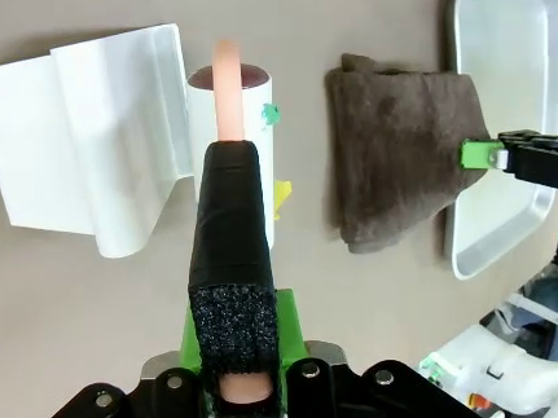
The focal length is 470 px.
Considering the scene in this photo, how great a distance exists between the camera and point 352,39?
0.386 meters

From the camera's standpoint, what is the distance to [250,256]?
110mm

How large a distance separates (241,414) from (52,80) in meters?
0.184

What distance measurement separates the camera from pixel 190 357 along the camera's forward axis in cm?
11.4

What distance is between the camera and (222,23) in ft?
1.034

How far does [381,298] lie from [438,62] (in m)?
0.265

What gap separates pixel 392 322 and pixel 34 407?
0.405 meters

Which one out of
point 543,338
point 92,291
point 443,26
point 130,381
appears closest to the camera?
point 92,291

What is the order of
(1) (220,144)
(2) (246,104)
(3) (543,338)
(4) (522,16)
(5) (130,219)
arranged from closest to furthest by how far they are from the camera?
(1) (220,144) → (2) (246,104) → (5) (130,219) → (4) (522,16) → (3) (543,338)

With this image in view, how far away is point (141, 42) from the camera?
23.5 centimetres

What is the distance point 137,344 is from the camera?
35.3 centimetres

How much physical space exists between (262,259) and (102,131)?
12.8 centimetres

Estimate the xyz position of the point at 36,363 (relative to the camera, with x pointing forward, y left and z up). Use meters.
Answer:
(0.306, 0.180, -0.117)

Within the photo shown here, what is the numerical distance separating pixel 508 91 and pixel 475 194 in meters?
0.145

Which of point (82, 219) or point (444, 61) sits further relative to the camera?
point (444, 61)

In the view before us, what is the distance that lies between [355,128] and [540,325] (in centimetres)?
235.0

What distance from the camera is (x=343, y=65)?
38.8cm

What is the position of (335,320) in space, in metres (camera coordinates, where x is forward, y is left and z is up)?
(0.482, -0.061, -0.117)

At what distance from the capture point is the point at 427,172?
386mm

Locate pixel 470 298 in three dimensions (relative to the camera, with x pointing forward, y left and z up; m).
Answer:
(0.654, -0.288, -0.133)

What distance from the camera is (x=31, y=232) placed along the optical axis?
0.280 metres

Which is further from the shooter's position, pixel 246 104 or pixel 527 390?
pixel 527 390

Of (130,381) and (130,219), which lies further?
(130,381)
